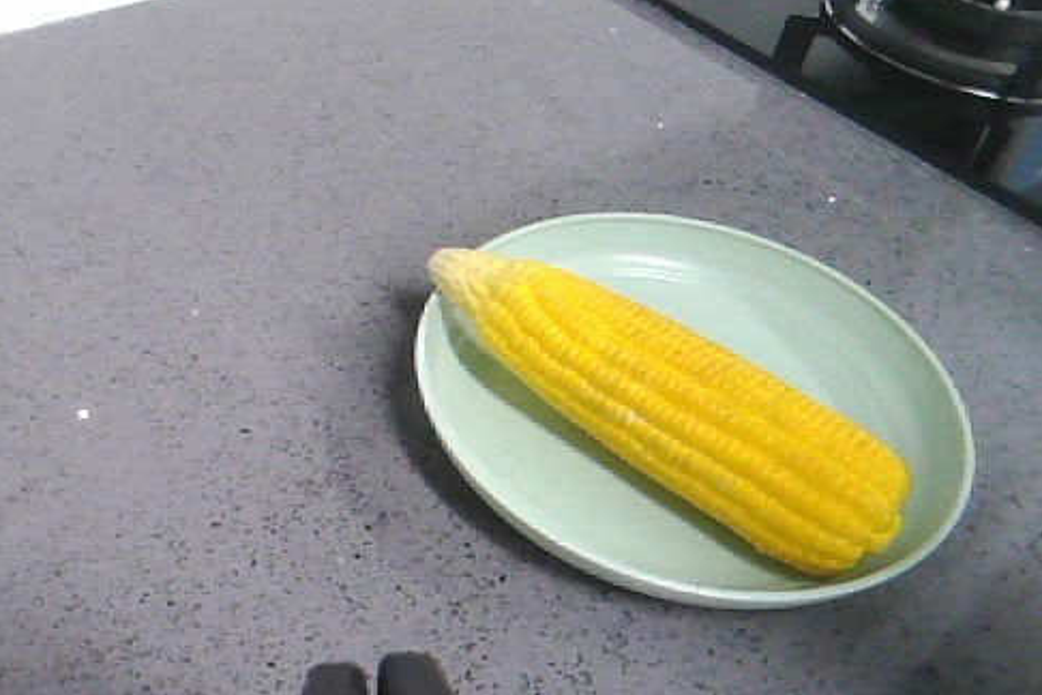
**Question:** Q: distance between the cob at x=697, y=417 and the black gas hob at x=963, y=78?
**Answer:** Around 0.39 m, point to point.

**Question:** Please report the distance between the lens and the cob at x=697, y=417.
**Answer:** 0.35 m, roughly.

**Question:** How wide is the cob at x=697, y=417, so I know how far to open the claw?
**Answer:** That'd be about 0.05 m.

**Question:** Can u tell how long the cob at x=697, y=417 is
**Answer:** I'd say 0.18 m.

